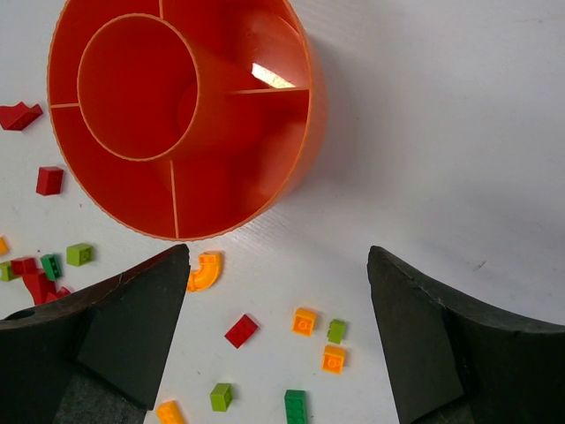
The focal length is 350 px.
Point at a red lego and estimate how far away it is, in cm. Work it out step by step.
Location: (244, 329)
Edge pixels: (230, 342), (252, 321)
Span in the image = sqrt((252 - 230)**2 + (342 - 321)**2) = 30 px
Physical span ~ 2.6 cm
Depth = focal length * physical span / span in the image = 350 * 2.6 / 30 = 30.3 cm
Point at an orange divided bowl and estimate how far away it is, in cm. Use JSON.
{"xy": [187, 103], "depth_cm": 22.5}
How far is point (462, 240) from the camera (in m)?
0.24
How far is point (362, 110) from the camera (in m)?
0.24
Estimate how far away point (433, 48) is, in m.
0.23
